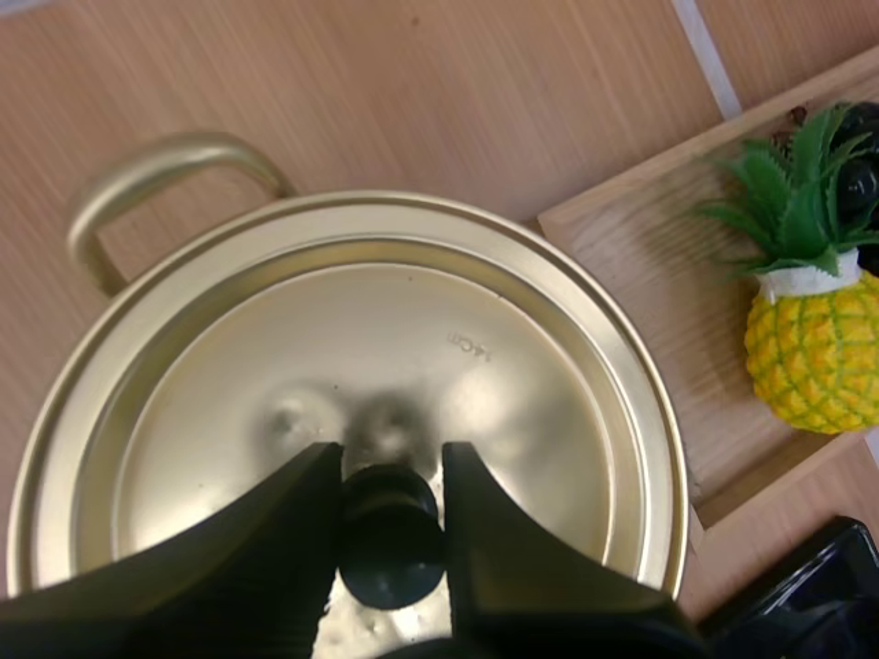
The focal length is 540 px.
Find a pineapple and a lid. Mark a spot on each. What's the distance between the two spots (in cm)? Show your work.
Pineapple: pixel (813, 319), depth ≈ 20.4 cm
Lid: pixel (382, 323), depth ≈ 14.5 cm
Gap across the image ≈ 15.8 cm
Depth gap = 20.4 - 14.5 = 5.9 cm
Distance = √(gap across the image² + depth gap²) = √(15.8² + 5.9²) = 16.9 cm
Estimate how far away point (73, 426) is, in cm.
12.7
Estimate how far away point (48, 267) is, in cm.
19.0
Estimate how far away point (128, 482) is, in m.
0.132
